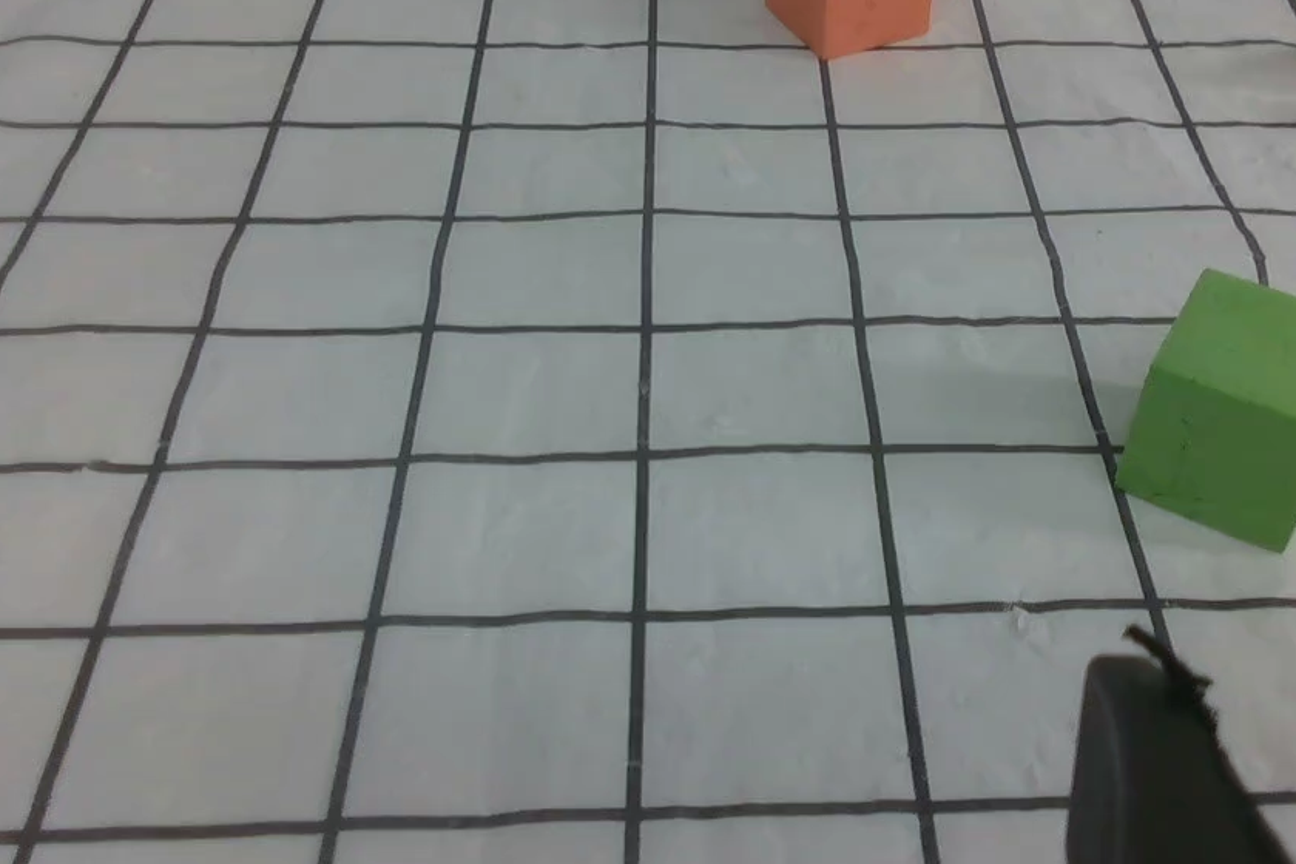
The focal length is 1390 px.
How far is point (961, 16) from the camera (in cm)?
41.1
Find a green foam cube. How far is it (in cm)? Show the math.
Location: (1259, 367)
Opposite edges: (1196, 520), (1287, 295)
Span in pixels = sqrt((1287 - 1196)^2 + (520 - 295)^2) = 243 px
Physical span ≈ 4.6 cm
Distance from the camera = focal length * physical span / span in pixels = 1390 * 4.6 / 243 = 26.3 cm
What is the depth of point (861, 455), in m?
0.28
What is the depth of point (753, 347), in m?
0.30
